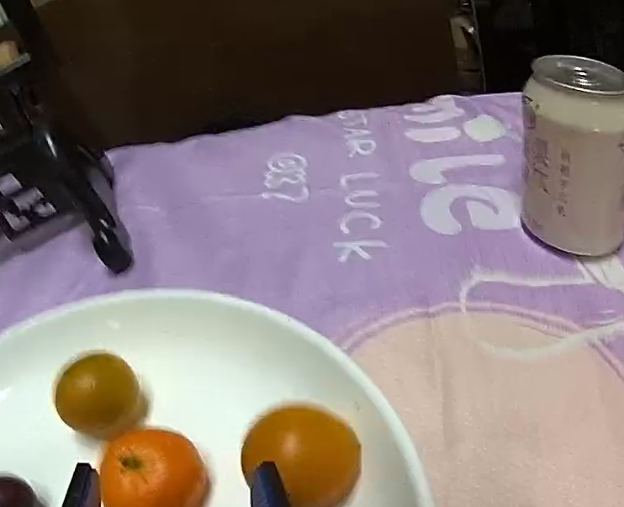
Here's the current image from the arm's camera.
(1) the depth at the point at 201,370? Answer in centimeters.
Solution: 20.8 centimeters.
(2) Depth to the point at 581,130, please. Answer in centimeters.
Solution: 21.1 centimeters.
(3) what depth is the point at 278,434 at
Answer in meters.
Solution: 0.155 meters.
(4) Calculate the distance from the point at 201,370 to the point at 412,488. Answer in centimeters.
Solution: 10.7 centimeters.
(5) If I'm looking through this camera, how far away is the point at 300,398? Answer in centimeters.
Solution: 18.4 centimeters.
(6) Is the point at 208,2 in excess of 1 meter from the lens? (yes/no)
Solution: No.
